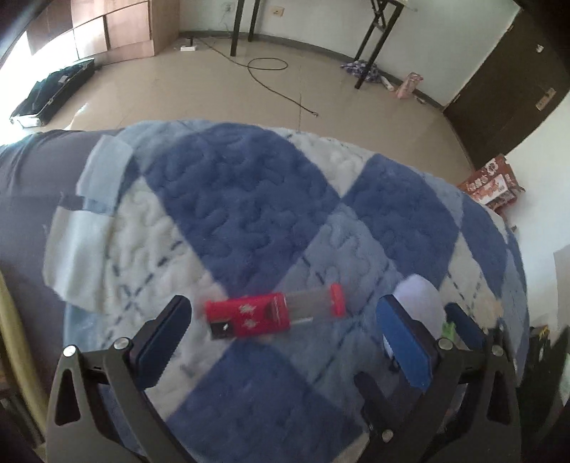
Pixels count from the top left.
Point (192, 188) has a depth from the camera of 12.3 centimetres.
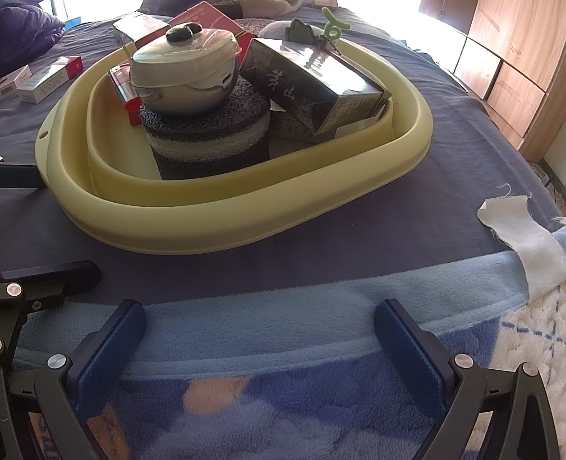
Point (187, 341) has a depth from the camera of 10.3 centimetres.
